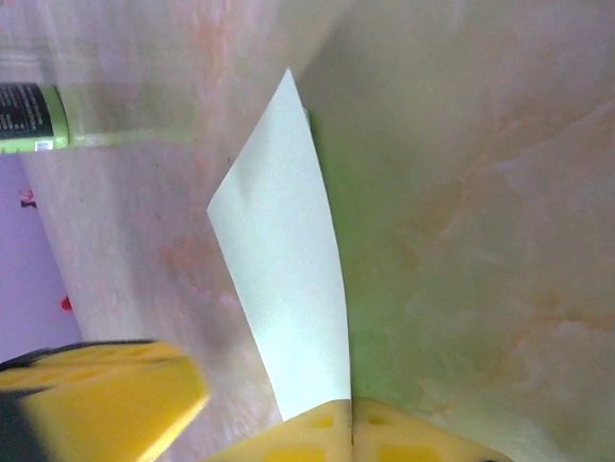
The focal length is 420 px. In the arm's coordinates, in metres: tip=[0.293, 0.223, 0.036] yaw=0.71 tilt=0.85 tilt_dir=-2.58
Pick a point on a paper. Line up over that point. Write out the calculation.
Paper: at (268, 210)
Where the gripper would land: (419, 375)
Error right in the image ≈ -0.062 m
Error up in the image ≈ 0.036 m
Image right, in the arm's axes = (cos(yaw), sin(yaw)) = (cos(0.71), sin(0.71)) = (0.758, 0.652)
Image up, in the arm's axes = (-sin(yaw), cos(yaw)) = (-0.652, 0.758)
Move = error right × image right + error up × image up = -0.062 × (0.758, 0.652) + 0.036 × (-0.652, 0.758) = (-0.070, -0.013) m
Target = tip + move = (0.293, 0.223) + (-0.070, -0.013) = (0.223, 0.210) m
Distance to move = √((-0.070)² + (-0.013)²) = 0.071 m
Lined up before moving (within 0.02 m)? 0.071 ≥ 0.02, so no
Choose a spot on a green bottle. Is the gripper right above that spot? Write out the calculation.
Green bottle: at (34, 125)
Where the gripper would land: (419, 375)
Error right in the image ≈ -0.333 m
Error up in the image ≈ 0.067 m
Image right, in the arm's axes = (cos(yaw), sin(yaw)) = (cos(0.71), sin(0.71)) = (0.758, 0.652)
Image up, in the arm's axes = (-sin(yaw), cos(yaw)) = (-0.652, 0.758)
Move = error right × image right + error up × image up = -0.333 × (0.758, 0.652) + 0.067 × (-0.652, 0.758) = (-0.296, -0.166) m
Target = tip + move = (0.293, 0.223) + (-0.296, -0.166) = (-0.003, 0.057) m
Distance to move = √((-0.296)² + (-0.166)²) = 0.339 m
Lined up (within 0.02 m)? 0.339 ≥ 0.02, so no
